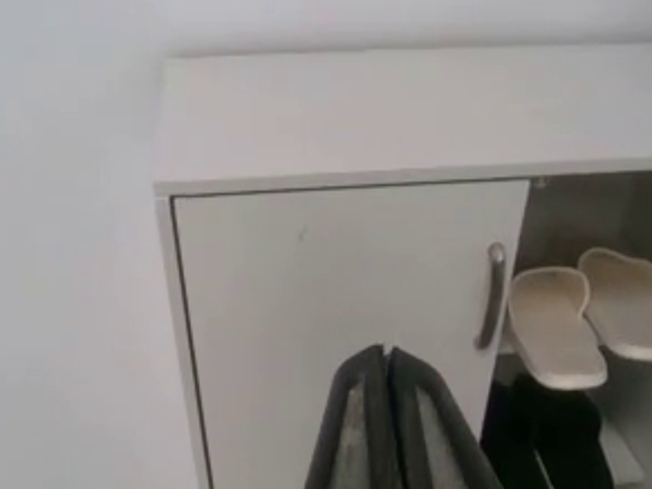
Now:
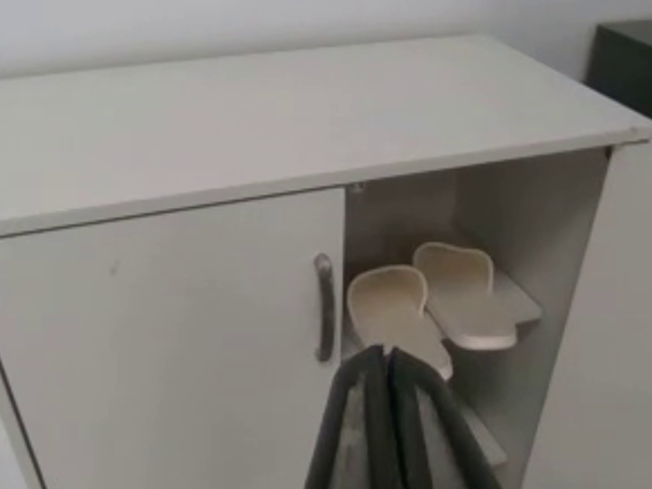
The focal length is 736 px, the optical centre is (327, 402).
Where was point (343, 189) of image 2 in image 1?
[528, 182]
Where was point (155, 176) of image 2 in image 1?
[352, 153]
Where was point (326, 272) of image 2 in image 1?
[498, 262]
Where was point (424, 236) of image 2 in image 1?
[592, 242]
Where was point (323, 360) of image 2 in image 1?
[481, 347]
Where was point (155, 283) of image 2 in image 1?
[337, 254]
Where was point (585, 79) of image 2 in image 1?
out of view
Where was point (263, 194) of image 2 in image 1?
[451, 178]
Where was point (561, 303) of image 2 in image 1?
out of view
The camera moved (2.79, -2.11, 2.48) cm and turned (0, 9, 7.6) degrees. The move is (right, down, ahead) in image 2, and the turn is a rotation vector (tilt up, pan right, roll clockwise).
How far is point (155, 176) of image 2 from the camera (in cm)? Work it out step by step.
In image 1: (352, 153)
Lens distortion: small
Corrected for the turn = (352, 153) rotated by (0, -9, -7.6) degrees = (203, 157)
Disparity in x = 203 − 155 = 48 px
Pixels from centre = 203 − 327 = -124 px
Depth = (focal length × move right − pixels from centre × move ahead) ÷ disparity = (736 × 2.79 − (-124) × 2.48) ÷ 48 = (2053.44 − (-307.52)) ÷ 48 = 2360.96 ÷ 48 = 49.2 cm
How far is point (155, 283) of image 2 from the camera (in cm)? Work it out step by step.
In image 1: (337, 254)
Lens distortion: small
Corrected for the turn = (337, 254) rotated by (0, -9, -7.6) degrees = (201, 260)
Disparity in x = 201 − 155 = 46 px
Pixels from centre = 201 − 327 = -126 px
Depth = (focal length × move right − pixels from centre × move ahead) ÷ disparity = (736 × 2.79 − (-126) × 2.48) ÷ 46 = (2053.44 − (-312.48)) ÷ 46 = 2365.92 ÷ 46 = 51.4 cm
